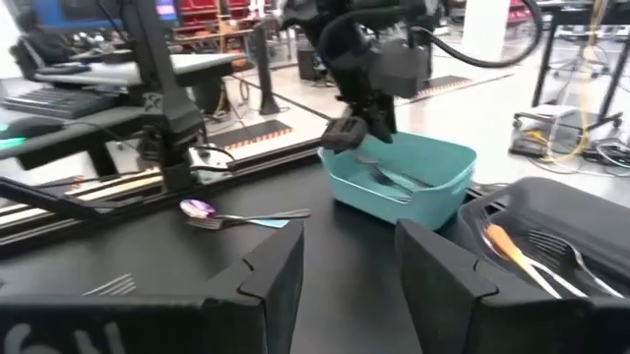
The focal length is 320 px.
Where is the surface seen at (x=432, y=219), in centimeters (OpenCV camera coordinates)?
(14.0, 5.0, 39.9)

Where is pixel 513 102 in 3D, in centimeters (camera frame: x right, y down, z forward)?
(217.1, -86.4, 356.9)

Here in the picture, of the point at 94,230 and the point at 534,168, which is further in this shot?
the point at 534,168

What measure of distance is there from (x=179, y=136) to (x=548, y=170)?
8.154ft

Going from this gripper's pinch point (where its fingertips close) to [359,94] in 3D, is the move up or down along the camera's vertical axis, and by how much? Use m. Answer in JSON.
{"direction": "up", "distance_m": 0.121}

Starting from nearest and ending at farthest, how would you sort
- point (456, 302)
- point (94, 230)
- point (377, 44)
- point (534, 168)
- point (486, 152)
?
1. point (456, 302)
2. point (377, 44)
3. point (94, 230)
4. point (534, 168)
5. point (486, 152)

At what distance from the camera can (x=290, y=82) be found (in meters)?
5.000

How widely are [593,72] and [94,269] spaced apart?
3.835m

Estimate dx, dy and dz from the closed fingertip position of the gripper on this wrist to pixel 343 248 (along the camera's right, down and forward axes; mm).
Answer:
(19, 70, 304)

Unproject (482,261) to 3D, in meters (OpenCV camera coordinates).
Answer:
(0.038, 0.019, 0.074)

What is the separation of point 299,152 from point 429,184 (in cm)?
27.2

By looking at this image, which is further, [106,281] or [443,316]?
[106,281]

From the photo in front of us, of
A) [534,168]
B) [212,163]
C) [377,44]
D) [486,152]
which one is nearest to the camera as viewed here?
[377,44]

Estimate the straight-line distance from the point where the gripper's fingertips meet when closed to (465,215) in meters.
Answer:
0.250

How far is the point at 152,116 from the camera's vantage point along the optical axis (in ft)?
1.563

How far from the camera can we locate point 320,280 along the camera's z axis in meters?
0.366

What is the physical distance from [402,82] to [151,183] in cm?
45.6

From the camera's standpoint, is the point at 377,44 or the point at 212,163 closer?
the point at 377,44

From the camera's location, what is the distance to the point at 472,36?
479.4 cm

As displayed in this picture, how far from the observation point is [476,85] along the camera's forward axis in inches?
170.32

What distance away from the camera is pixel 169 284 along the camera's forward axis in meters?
0.378

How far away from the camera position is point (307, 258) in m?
0.402

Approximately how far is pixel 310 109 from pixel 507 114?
82.75 inches

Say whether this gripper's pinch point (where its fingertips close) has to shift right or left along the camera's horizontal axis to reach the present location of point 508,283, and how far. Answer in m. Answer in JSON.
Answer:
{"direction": "right", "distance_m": 0.027}

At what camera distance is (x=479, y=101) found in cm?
369.5

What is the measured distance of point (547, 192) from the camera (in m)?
0.357

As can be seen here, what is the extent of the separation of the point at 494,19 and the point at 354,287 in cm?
541.1
